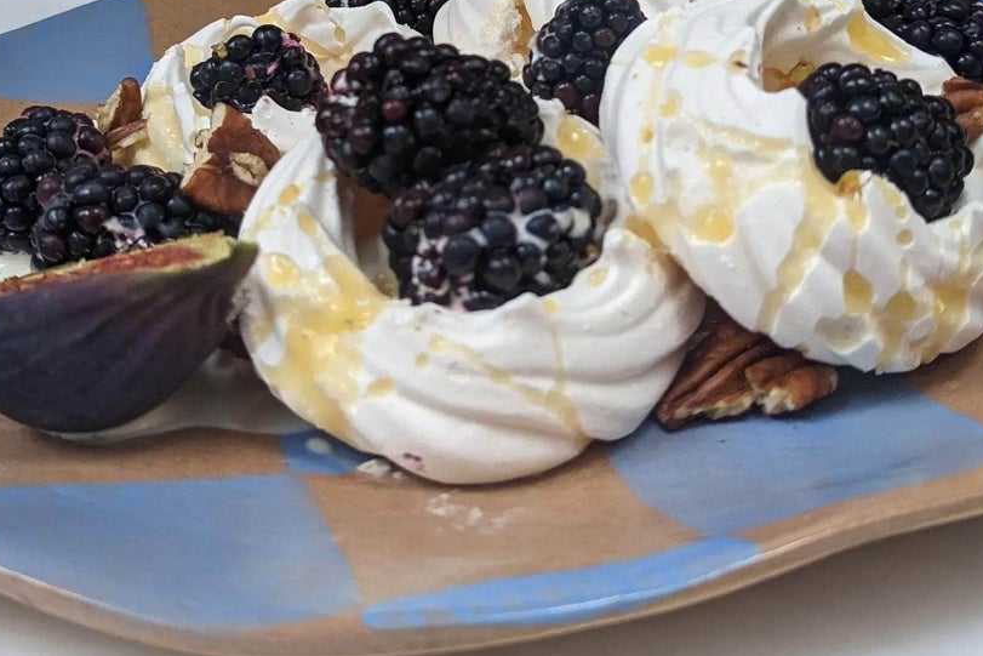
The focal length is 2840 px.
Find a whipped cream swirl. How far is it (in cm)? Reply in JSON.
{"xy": [450, 354], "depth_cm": 45.5}
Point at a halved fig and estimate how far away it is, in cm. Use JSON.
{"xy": [93, 334], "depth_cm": 45.1}
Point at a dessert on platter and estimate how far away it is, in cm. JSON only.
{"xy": [509, 200], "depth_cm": 47.1}
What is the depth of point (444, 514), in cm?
44.5
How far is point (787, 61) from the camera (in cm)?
51.8
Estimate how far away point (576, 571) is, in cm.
41.9
